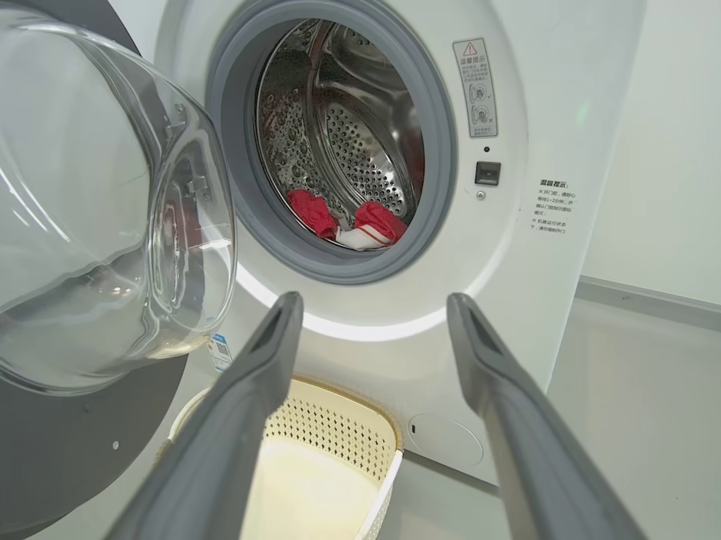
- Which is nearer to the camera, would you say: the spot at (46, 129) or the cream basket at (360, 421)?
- The spot at (46, 129)
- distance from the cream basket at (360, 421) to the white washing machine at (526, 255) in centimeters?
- 31.9 centimetres
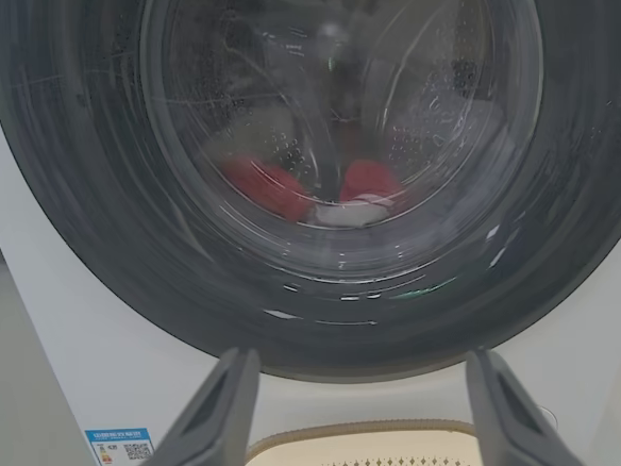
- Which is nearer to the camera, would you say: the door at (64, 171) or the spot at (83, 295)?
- The door at (64, 171)
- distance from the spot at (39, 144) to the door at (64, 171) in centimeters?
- 2.3 centimetres
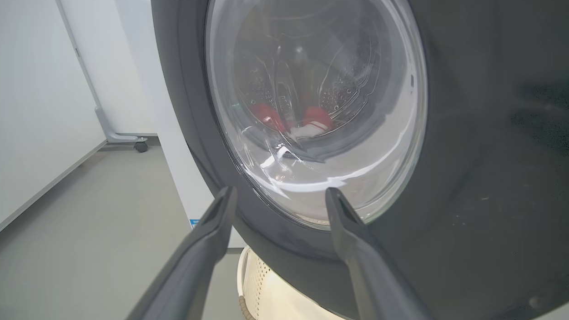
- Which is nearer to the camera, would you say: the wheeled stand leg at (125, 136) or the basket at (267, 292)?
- The basket
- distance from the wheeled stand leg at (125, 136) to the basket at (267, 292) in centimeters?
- 97.7 centimetres
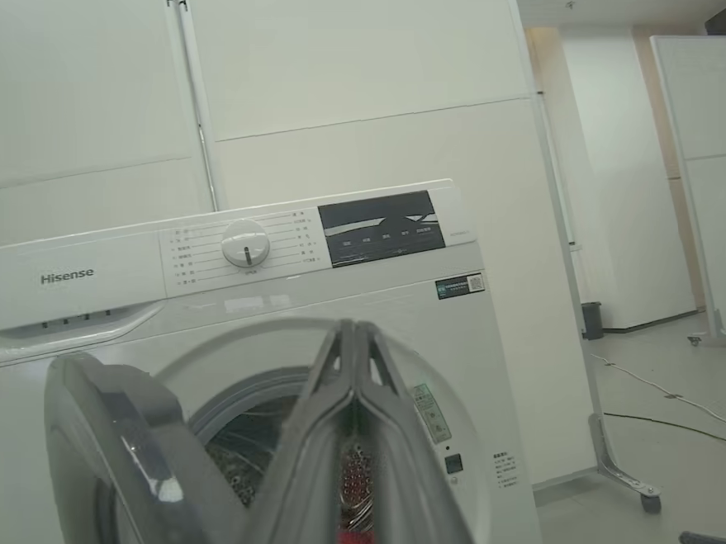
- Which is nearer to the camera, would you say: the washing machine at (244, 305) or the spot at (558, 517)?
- The washing machine at (244, 305)
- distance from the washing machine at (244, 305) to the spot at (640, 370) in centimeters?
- 231.1 centimetres
